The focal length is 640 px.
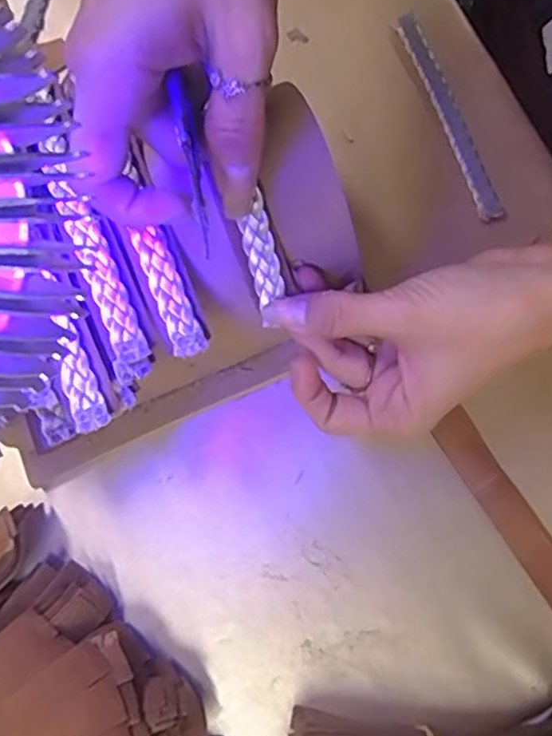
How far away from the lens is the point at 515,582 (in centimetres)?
32.6

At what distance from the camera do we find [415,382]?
0.27 meters

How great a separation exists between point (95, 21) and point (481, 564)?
0.965 feet

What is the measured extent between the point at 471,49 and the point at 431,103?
0.148ft

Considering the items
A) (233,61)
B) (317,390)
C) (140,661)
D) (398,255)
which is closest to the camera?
(233,61)

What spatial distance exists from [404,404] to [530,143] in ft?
0.66

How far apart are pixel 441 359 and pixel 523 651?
0.547ft

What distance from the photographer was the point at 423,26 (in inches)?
15.44

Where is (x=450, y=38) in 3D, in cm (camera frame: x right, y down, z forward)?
(10.8, -20.3, 39.0)

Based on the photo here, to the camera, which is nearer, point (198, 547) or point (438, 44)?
point (198, 547)

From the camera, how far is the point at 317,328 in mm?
271

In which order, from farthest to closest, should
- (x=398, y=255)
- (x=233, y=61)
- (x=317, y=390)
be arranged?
1. (x=398, y=255)
2. (x=317, y=390)
3. (x=233, y=61)

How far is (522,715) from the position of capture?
0.32 m

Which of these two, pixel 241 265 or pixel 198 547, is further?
pixel 198 547

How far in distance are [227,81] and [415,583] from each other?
25.2 centimetres

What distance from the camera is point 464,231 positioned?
37.1cm

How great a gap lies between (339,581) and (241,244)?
18.2 cm

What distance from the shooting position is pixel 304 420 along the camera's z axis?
1.157 feet

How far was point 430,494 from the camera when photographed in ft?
1.11

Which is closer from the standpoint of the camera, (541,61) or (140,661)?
(140,661)

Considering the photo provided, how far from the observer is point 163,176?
262 millimetres

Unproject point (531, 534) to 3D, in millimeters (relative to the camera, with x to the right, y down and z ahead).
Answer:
(134, 87, 332)

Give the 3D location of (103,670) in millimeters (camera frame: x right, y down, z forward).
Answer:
(-77, 136, 294)
